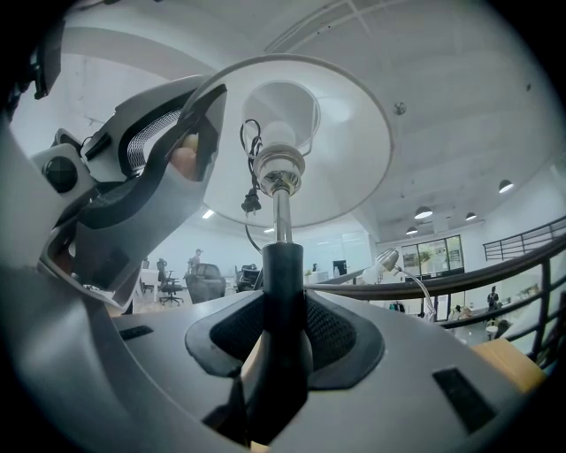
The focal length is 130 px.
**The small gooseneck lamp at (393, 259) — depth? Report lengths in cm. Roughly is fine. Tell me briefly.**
It's about 29 centimeters away.

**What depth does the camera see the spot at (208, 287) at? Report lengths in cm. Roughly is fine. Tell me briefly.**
Approximately 130 centimeters.

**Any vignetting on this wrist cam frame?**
Yes, dark corners all round.

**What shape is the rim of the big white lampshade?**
The rim is round.

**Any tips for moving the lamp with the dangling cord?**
Keep the loose cord and plug clear of the gripper so they don't snag.

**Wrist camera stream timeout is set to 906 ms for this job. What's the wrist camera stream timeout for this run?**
It's set to 906 ms.

